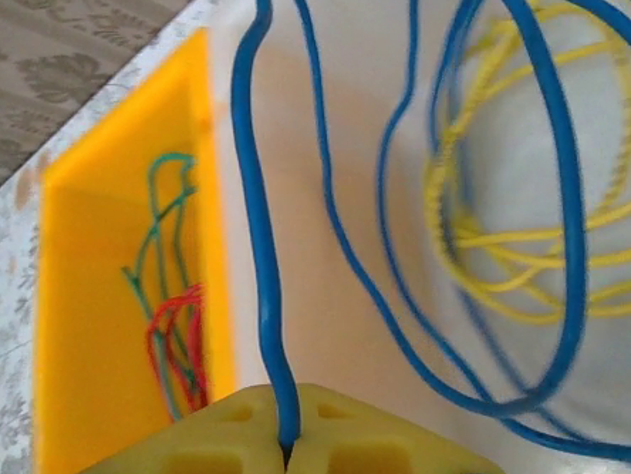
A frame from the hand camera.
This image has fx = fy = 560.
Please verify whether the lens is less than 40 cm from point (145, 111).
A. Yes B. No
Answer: A
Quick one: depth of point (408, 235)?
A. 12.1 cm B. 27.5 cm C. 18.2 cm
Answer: C
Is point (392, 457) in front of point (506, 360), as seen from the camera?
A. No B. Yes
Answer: B
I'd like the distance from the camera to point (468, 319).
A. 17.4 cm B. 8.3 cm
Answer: A
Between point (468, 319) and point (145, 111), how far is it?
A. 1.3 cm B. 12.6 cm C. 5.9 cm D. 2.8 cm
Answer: B
